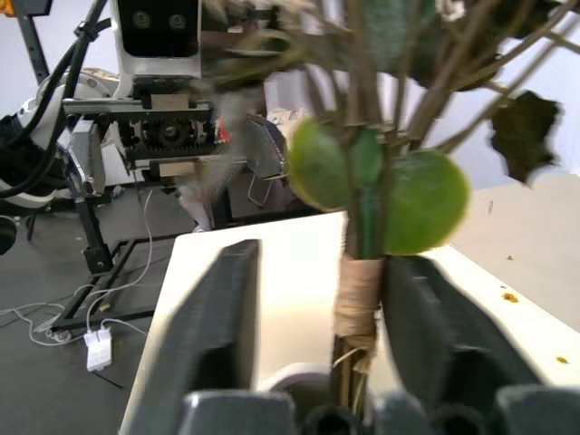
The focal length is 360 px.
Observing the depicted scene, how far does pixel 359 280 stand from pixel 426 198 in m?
0.026

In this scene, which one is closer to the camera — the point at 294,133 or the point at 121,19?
the point at 294,133

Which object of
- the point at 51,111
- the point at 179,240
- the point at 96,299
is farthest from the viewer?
the point at 96,299

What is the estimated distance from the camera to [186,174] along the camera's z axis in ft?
0.678

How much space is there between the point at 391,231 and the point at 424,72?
0.038 metres

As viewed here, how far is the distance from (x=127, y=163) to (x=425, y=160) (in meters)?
0.161

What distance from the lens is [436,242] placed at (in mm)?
91

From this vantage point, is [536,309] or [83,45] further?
[536,309]

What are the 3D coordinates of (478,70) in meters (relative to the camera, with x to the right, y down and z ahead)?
(0.047, -0.036, 0.087)

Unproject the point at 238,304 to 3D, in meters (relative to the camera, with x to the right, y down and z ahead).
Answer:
(-0.009, 0.016, 0.068)

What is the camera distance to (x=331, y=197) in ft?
0.286

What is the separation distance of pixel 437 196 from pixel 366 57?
3.7cm

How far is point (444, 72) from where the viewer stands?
0.268 feet

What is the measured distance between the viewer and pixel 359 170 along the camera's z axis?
0.085 meters

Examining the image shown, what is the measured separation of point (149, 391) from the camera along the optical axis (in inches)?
2.15

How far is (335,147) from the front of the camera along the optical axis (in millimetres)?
84

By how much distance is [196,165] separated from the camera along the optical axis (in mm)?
208

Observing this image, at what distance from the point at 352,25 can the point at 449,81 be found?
0.087 feet

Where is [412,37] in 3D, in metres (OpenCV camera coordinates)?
(0.028, -0.039, 0.077)

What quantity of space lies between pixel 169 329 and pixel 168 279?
17.53 inches

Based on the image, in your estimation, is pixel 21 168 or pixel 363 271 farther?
pixel 21 168

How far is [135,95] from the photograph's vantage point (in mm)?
181

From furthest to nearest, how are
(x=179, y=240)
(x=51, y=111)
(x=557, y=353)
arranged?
1. (x=179, y=240)
2. (x=557, y=353)
3. (x=51, y=111)
